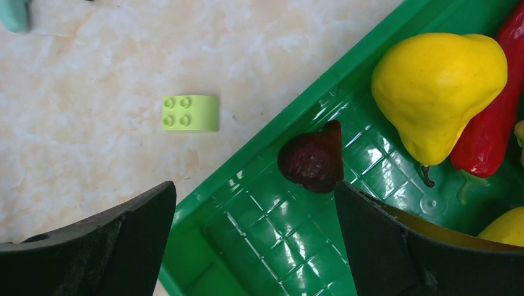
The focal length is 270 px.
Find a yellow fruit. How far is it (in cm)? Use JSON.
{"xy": [439, 78], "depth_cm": 14.8}
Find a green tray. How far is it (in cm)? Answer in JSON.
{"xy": [255, 243], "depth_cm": 23.9}
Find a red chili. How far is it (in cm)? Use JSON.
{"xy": [481, 146], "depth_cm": 17.7}
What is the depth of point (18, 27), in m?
0.293
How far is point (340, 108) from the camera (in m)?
0.226
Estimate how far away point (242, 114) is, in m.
0.248
